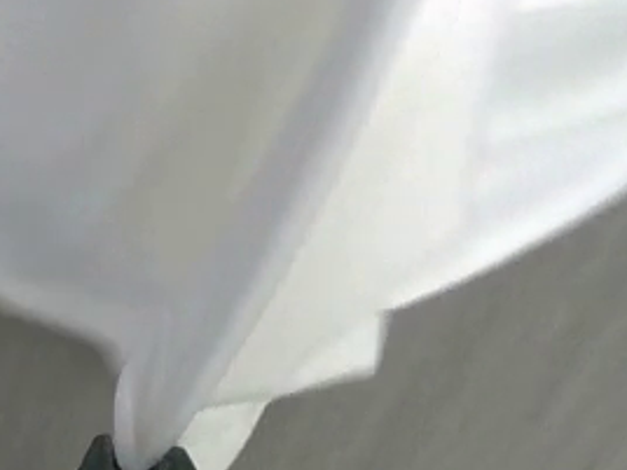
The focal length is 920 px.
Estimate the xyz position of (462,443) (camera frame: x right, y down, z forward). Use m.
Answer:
(0.033, 0.048, 0.214)

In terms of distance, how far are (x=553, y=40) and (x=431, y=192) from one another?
31 mm

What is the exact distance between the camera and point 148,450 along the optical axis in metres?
0.132

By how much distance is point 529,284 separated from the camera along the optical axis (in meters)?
0.199

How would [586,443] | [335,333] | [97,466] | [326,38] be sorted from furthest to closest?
[586,443]
[335,333]
[326,38]
[97,466]

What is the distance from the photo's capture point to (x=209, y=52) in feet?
0.497

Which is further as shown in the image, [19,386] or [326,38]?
[19,386]

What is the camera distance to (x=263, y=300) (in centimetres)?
16.2

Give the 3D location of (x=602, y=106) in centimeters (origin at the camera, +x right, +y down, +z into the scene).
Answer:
(4.8, -2.1, 16.8)

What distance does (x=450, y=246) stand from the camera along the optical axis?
0.174m

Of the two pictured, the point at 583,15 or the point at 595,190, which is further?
the point at 595,190

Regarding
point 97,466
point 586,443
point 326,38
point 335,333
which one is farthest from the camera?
point 586,443

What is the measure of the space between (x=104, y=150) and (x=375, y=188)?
0.047 m

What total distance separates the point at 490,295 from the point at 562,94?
0.049 meters

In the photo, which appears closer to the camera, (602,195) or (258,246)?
(258,246)

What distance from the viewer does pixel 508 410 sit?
212 mm

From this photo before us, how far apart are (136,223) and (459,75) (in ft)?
0.194

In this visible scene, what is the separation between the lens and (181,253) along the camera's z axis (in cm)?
16.3

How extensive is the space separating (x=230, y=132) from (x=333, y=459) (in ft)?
0.295

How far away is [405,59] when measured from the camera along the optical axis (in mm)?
154

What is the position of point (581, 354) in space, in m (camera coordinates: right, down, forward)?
(0.057, 0.026, 0.208)

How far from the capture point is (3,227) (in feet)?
0.535
